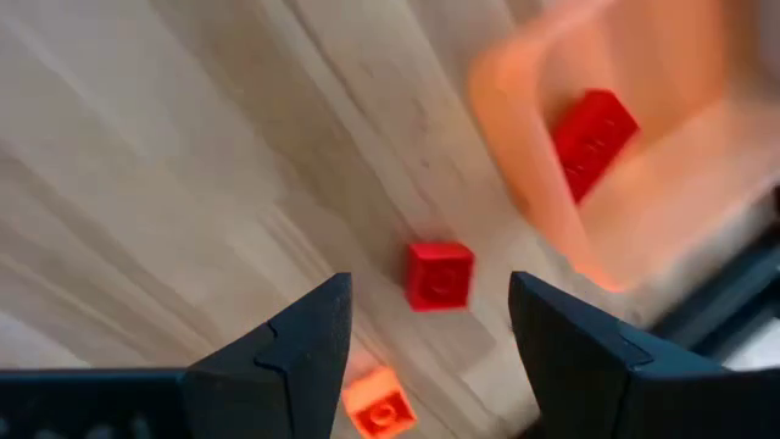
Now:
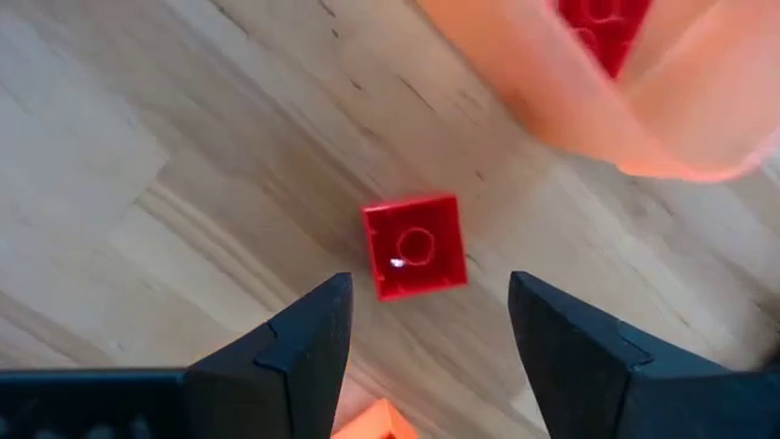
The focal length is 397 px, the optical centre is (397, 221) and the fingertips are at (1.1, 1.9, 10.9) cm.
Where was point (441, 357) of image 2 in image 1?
[433, 349]
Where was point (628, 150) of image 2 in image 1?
[577, 252]
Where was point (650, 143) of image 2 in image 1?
[589, 251]
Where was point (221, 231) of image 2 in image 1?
[309, 244]
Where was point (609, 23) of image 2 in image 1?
[584, 170]
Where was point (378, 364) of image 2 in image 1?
[388, 344]
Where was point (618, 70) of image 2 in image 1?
[581, 198]
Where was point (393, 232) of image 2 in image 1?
[434, 272]
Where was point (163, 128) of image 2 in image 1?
[288, 171]
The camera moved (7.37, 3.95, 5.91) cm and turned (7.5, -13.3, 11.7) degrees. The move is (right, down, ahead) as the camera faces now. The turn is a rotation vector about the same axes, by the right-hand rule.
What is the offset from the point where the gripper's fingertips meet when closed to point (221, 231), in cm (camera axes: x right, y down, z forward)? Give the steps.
Same point in image 1: (309, 244)
Lens distortion: small
Without the rotation = (309, 244) rotated by (-7.5, 13.3, -11.7) degrees = (413, 304)
Shift in x = 413 − 221 = 192 px
Pixels from centre = 413 − 397 = 16 px
Depth = (focal length × move right − pixels from centre × move ahead) ÷ shift = (397 × 7.37 − 16 × 5.91) ÷ 192 = (2925.89 − 94.56) ÷ 192 = 2831.33 ÷ 192 = 14.7 cm
Right of the camera = (x − centre x) × depth ÷ focal length = (221 − 397) × 14.7 ÷ 397 = -6.5 cm
Down from the camera = (y − centre y) × depth ÷ focal length = (231 − 221) × 14.7 ÷ 397 = 0.4 cm
Offset = (right, down, depth) − fingertips = (-6.5, 0.4, 14.7) − (1.1, 1.9, 10.9) = (-7.6, -1.5, 3.8) cm
Between the fingers? no
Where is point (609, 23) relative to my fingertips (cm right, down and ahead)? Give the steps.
Same point in image 1: (584, 170)
Lens distortion: small
Without the rotation = (584, 170) rotated by (-7.5, 13.3, -11.7) degrees = (696, 167)
Shift in y = 167 − 23 = 144 px
Pixels from centre = 167 − 221 = -54 px
Depth = (focal length × move down − pixels from centre × move ahead) ÷ shift = (397 × 3.95 − (-54) × 5.91) ÷ 144 = (1568.15 − (-319.14)) ÷ 144 = 1887.29 ÷ 144 = 13.1 cm
Right of the camera = (x − centre x) × depth ÷ focal length = (609 − 397) × 13.1 ÷ 397 = 7.0 cm
Down from the camera = (y − centre y) × depth ÷ focal length = (23 − 221) × 13.1 ÷ 397 = -6.5 cm
Offset = (right, down, depth) − fingertips = (7.0, -6.5, 13.1) − (1.1, 1.9, 10.9) = (5.9, -8.4, 2.2) cm
Between the fingers? no
